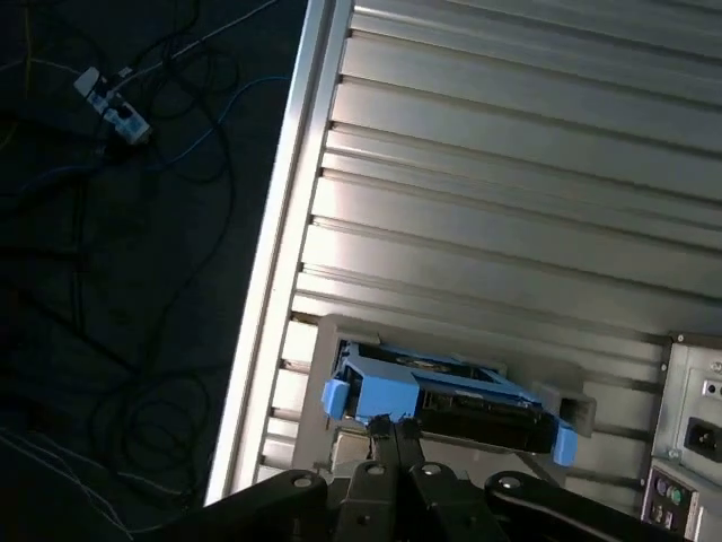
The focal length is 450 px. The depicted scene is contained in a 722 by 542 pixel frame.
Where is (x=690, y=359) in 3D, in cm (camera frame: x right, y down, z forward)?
(25.9, 6.5, 34.6)

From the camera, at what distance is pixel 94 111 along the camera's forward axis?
1147 mm

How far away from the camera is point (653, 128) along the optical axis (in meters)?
0.364

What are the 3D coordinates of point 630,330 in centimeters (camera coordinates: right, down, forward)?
(22.0, 4.4, 36.1)

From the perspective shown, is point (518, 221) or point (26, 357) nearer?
point (518, 221)

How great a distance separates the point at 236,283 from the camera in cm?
115.1

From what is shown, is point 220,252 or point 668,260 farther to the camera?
point 220,252

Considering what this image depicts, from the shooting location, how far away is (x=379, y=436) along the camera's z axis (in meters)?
0.146

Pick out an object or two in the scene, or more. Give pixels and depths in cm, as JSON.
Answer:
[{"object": "ribbed metal table", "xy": [508, 169], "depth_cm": 36.3}, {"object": "grey holder", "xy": [570, 400], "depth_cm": 33.8}, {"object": "disk", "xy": [474, 395], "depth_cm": 21.6}]

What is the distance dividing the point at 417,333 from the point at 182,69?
1.129 meters

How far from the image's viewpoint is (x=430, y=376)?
23.7cm

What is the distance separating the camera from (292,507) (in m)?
0.100

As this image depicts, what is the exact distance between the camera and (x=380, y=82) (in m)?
0.365

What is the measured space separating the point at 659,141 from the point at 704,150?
38 mm

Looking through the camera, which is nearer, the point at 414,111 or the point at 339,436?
the point at 339,436

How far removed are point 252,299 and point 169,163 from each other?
953 millimetres

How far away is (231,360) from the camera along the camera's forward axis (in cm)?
114.8

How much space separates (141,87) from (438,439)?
1.271 m
